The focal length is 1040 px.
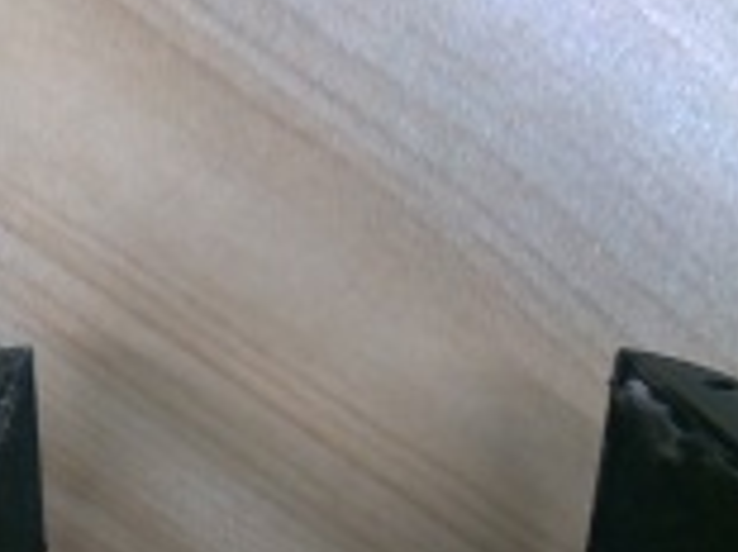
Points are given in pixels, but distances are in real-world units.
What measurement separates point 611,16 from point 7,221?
0.218 feet

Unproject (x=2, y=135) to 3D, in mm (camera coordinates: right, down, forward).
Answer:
(-38, -14, 104)

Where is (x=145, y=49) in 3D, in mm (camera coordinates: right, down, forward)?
(-23, -23, 107)

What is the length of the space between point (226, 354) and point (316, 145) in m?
0.024

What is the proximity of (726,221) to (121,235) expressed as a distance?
0.065 meters

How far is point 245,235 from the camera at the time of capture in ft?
0.358

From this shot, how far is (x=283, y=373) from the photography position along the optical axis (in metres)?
0.110

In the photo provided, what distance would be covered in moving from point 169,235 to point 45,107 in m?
0.018

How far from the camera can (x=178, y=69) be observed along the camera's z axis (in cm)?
10.7

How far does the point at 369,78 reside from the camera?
11.1 centimetres

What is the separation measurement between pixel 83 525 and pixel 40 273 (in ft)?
0.090

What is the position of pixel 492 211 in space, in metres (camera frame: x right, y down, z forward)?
(0.013, -0.006, 0.113)

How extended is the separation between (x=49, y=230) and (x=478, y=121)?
0.046 meters

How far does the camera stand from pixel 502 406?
0.114 meters

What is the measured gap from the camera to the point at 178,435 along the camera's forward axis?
0.108m

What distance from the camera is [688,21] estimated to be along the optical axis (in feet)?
0.382

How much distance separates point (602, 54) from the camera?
115mm

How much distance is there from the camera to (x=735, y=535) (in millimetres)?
77
